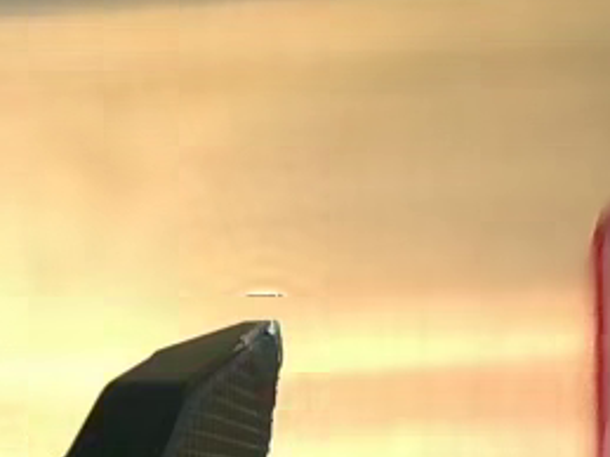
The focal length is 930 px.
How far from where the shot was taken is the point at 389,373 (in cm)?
18.2

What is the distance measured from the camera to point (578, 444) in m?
0.168

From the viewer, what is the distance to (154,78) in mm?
227

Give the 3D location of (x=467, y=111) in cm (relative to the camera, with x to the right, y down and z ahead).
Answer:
(3.6, -2.6, 20.5)

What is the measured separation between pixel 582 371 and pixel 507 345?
1.6 centimetres

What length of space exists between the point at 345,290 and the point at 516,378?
0.130 ft

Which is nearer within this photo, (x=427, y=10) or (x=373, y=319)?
(x=373, y=319)

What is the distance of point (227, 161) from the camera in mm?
213

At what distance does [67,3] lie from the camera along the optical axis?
0.797 ft

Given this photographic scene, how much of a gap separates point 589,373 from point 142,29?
134mm

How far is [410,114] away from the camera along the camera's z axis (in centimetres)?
20.8

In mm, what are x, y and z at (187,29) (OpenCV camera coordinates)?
(-27, -47, 232)

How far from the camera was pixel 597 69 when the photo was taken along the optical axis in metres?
0.203

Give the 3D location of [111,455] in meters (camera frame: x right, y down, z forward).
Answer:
(-0.014, 0.017, 0.074)

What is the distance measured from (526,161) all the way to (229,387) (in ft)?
0.405

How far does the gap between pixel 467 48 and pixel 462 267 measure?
55 millimetres

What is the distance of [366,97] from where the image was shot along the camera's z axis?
21.2 centimetres

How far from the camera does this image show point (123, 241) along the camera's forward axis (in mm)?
210

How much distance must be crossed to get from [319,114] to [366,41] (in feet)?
0.072
